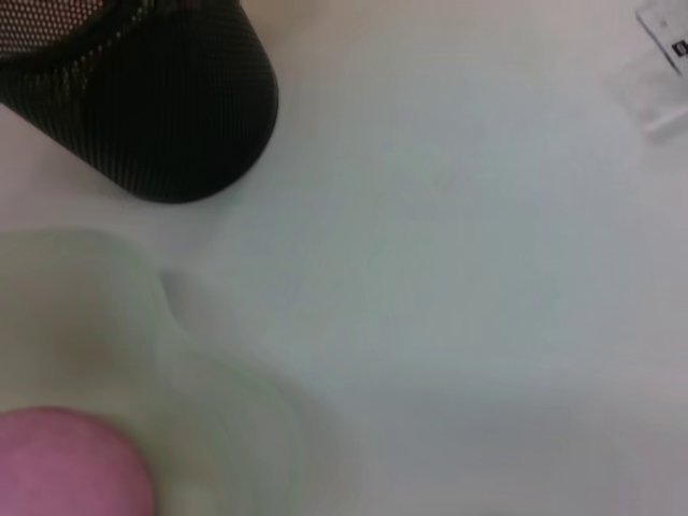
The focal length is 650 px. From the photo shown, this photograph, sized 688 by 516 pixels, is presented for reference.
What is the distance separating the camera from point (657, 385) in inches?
8.26

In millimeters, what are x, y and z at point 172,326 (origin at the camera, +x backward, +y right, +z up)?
(-186, -46, -19)

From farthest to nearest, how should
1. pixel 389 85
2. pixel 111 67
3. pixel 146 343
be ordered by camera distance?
pixel 389 85 > pixel 146 343 > pixel 111 67

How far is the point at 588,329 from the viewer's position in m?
0.217

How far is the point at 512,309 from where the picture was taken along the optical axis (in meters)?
0.224

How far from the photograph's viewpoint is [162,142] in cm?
21.1

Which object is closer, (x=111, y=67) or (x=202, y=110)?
(x=111, y=67)

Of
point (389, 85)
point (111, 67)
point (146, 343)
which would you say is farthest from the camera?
point (389, 85)

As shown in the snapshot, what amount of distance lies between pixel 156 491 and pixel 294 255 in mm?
95

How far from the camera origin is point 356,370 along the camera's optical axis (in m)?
0.229

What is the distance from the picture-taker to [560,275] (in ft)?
0.732

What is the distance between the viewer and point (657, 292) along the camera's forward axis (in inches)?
8.51

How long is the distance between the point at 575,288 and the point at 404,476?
0.085 metres

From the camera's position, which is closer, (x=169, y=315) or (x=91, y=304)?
(x=169, y=315)

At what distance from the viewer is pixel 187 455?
22.7cm

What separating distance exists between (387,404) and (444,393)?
2.0cm

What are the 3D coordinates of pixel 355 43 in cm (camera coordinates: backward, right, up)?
(-25.8, 0.8, 8.5)

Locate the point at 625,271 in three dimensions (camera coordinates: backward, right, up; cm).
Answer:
(-22.0, 9.6, -0.4)

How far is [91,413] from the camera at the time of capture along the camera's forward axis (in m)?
0.237

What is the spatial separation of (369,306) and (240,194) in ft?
0.221

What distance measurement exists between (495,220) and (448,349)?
0.159 ft

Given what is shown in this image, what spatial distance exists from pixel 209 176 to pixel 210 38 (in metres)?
0.058

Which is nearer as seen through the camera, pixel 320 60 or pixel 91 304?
pixel 91 304
